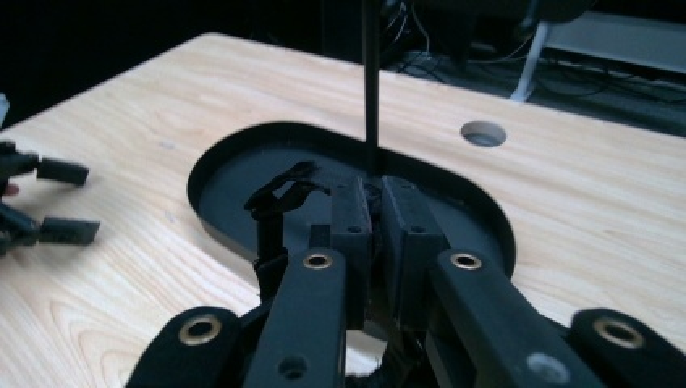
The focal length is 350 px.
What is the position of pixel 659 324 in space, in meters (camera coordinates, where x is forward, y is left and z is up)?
(0.237, -0.215, -0.089)

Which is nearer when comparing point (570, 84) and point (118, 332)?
point (118, 332)

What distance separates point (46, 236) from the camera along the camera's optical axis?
0.930 ft

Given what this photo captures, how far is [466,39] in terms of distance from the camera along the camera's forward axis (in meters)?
1.467

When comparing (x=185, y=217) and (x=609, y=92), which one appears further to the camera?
(x=609, y=92)

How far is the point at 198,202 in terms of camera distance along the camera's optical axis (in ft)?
1.112

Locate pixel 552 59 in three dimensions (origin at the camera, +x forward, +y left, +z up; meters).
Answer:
(1.725, -1.038, 0.666)

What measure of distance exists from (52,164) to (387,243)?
40.3 centimetres

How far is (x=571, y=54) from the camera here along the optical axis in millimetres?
1661

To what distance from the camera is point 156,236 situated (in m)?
0.320

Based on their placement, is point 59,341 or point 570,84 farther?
point 570,84

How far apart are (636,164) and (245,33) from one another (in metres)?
1.514

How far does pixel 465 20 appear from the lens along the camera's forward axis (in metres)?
1.429

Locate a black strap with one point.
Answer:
(269,215)

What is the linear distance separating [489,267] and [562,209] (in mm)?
296

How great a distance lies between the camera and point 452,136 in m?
0.394

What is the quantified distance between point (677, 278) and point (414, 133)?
0.256 meters

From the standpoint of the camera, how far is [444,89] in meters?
0.464
